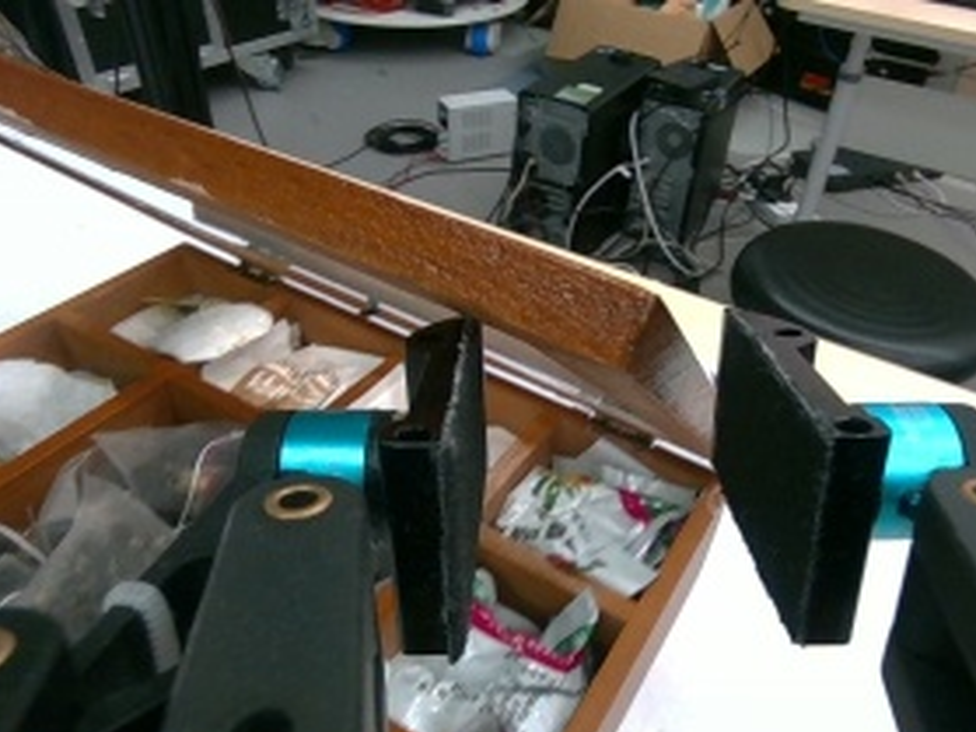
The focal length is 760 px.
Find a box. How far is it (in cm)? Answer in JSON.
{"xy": [669, 36], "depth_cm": 222.1}
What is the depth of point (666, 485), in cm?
25.6
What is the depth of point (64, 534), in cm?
22.3
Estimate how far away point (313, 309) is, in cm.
30.2
